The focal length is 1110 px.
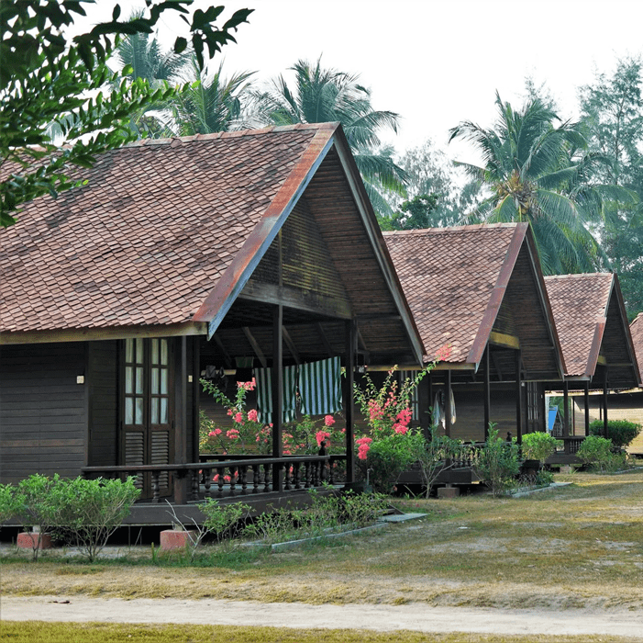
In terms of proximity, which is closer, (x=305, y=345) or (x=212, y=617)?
(x=212, y=617)

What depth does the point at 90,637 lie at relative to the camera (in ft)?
24.9

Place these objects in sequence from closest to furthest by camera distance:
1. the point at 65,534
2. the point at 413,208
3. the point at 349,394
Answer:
the point at 65,534
the point at 349,394
the point at 413,208

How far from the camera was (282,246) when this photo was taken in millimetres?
16094

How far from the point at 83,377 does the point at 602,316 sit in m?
21.8

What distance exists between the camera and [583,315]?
3338 centimetres

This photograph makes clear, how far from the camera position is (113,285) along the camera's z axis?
13703 millimetres

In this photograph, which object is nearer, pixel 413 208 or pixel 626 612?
pixel 626 612

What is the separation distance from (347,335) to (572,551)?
628 cm

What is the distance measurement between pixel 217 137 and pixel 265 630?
10.6 meters

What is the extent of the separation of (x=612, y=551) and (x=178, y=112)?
107 feet

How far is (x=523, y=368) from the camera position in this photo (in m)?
29.3

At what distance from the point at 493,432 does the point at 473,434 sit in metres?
10.4

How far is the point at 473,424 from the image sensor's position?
109ft

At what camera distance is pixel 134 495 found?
1257 centimetres

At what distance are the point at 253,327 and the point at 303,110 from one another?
2556 cm

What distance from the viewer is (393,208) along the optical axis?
227 feet

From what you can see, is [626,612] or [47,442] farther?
[47,442]

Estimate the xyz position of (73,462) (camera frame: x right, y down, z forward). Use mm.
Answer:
(-3140, 1785, 14086)

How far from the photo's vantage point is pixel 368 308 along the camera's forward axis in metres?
18.3

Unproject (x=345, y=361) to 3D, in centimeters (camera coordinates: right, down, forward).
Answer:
(40, 68, 1884)

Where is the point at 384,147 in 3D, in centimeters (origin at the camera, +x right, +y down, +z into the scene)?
(393, -1080, 6906)

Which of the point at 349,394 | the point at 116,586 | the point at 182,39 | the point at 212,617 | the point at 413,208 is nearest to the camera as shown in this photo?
the point at 182,39
